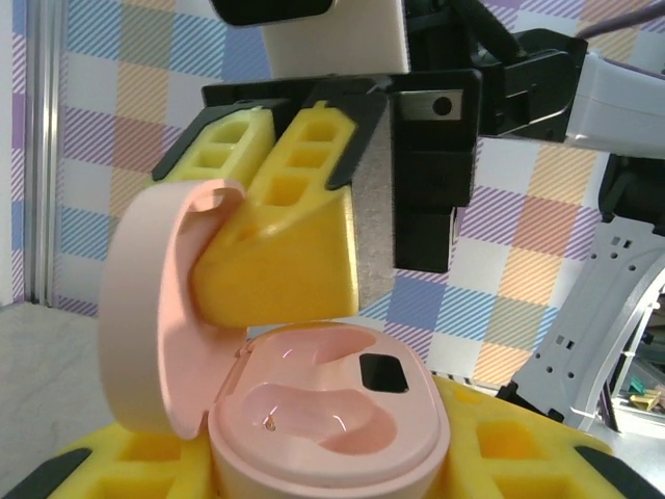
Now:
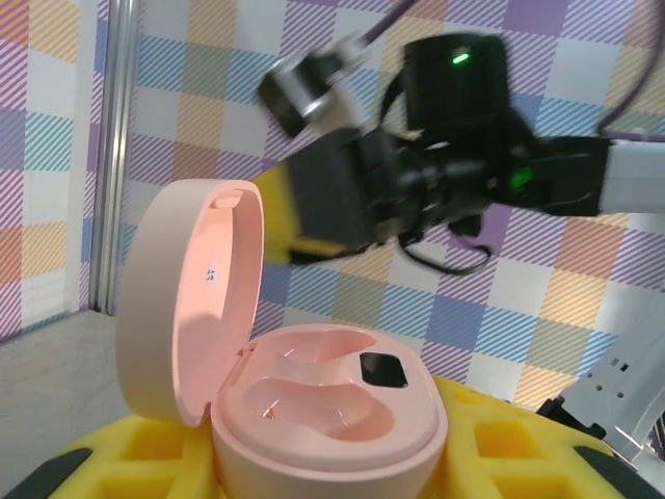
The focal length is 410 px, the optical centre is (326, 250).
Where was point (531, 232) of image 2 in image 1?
[490, 210]
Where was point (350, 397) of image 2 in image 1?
moved
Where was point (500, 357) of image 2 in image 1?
[459, 335]
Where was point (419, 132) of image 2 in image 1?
moved
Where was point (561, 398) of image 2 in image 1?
[521, 380]
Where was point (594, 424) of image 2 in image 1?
[551, 410]
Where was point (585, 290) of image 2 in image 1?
[541, 267]
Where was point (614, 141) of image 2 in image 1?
moved
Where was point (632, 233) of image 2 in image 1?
[585, 210]
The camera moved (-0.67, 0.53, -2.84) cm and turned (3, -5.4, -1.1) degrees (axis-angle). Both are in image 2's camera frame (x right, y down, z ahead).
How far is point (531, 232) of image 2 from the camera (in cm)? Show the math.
In image 1: (490, 210)
Lens distortion: small
Corrected for the turn = (490, 210) rotated by (-3, 5.4, 1.1) degrees = (537, 234)
Disparity in x = 537 - 531 = 6 px, too small to triangulate
Depth by eye ~ 67.9 cm
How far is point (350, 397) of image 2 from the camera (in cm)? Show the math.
In image 1: it moved, so can't triangulate
Depth by eye ~ 7.2 cm
